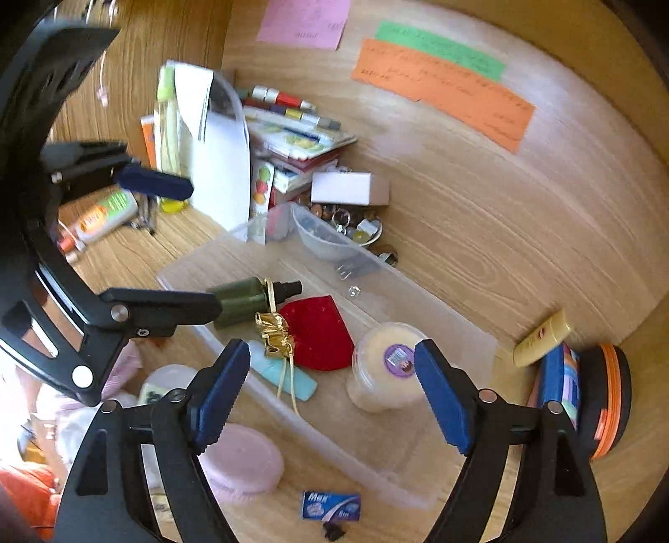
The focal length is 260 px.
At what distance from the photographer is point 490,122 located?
19.6 cm

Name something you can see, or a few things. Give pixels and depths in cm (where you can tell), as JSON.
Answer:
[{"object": "pink lid", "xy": [244, 463], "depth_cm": 12.4}, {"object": "red pouch", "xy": [320, 334], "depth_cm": 23.7}, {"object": "clear plastic bin", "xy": [451, 346]}, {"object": "cream jar", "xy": [386, 367], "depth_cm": 17.6}, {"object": "gold ribbon bow", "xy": [274, 332], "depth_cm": 21.3}, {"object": "small bowl", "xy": [324, 242], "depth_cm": 27.3}]

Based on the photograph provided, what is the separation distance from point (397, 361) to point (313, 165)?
0.213m

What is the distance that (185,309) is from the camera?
0.095 metres

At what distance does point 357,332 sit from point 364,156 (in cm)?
21.7

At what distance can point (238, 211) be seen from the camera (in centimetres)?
29.7

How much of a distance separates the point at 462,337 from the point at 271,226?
223mm

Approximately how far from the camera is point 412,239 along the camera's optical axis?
0.331 m

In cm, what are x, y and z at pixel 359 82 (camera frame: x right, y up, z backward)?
(3.5, 23.5, -24.6)

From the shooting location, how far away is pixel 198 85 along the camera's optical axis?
16.0cm

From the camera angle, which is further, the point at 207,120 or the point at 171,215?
the point at 171,215

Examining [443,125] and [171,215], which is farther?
[171,215]

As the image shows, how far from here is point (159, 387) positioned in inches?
6.11

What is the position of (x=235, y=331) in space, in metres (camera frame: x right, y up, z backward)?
(-0.093, -0.053, -0.236)

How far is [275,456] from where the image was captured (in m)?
0.142

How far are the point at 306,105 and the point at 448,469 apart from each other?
0.438 meters

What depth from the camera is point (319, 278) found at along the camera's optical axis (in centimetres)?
30.6

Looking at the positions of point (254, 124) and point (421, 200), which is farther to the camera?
point (421, 200)
